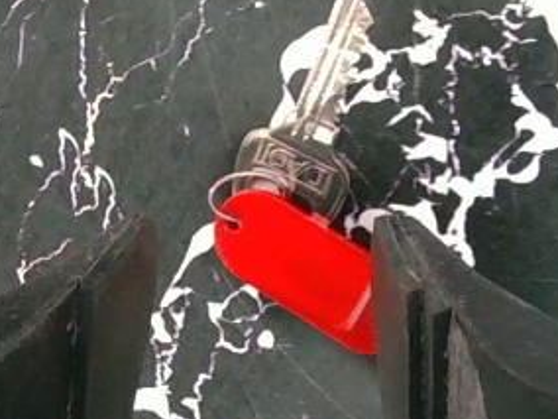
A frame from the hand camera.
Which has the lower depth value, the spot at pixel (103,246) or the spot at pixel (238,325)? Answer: spot at pixel (103,246)
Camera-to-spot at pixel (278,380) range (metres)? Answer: 0.183
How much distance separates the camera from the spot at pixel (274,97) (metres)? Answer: 0.163
